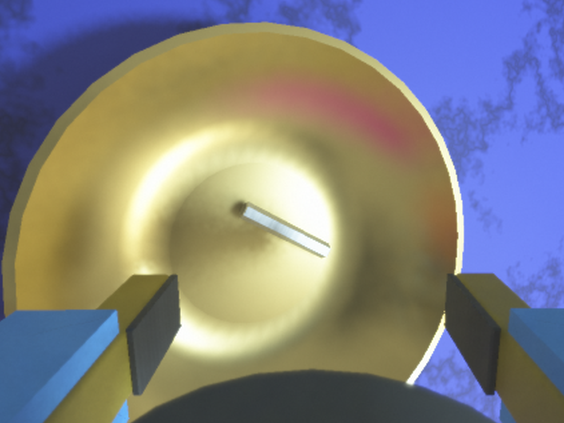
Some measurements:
Q1. In this image, is the bowl at x=227, y=148 over 110 mm away from the camera? (yes/no)
A1. yes

Q2. How far does the bowl at x=227, y=148 sit from the surface at x=306, y=150? Use a full sentence.
A2. Taking depth into account, the surface at x=306, y=150 and the bowl at x=227, y=148 are 34 mm apart.

Q3. Work out how far the surface at x=306, y=150 is from the camera's viewpoint. Use a full sentence.
A3. The camera is separated from the surface at x=306, y=150 by 179 mm.

Q4. Is the surface at x=227, y=43 at a shallower depth than the surface at x=408, y=148? (yes/no)
A4. yes

Q5. How far into the scene is the surface at x=18, y=108, counting from the camera? Use a full sentence.
A5. From the lens, the surface at x=18, y=108 is about 148 mm away.

